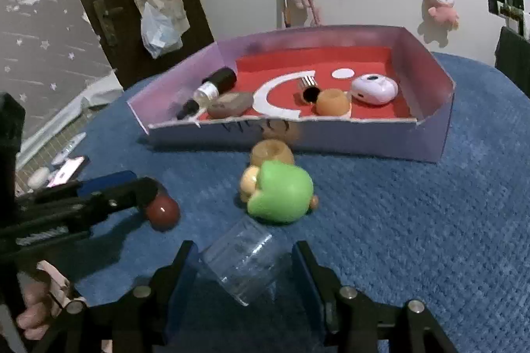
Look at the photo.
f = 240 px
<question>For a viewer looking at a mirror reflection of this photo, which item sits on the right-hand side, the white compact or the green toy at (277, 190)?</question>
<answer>the green toy</answer>
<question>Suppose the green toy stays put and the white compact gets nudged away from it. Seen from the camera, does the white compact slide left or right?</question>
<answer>right</answer>
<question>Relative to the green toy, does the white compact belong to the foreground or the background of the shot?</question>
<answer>the background</answer>
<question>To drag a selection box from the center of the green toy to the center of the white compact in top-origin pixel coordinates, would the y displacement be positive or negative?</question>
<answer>negative</answer>
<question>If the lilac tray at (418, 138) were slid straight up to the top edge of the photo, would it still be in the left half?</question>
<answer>no</answer>
